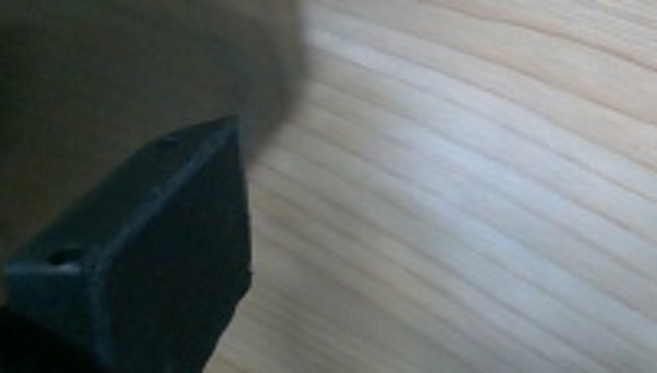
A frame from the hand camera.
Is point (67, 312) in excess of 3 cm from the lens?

yep

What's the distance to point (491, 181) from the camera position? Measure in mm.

Close to 145 mm.

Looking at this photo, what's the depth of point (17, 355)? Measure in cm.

The camera is 7.2 cm from point (17, 355).

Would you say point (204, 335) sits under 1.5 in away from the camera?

nope

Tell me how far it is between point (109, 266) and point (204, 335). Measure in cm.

Straight line: 2.3 cm.

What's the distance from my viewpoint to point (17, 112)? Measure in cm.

17.8 cm from the camera.

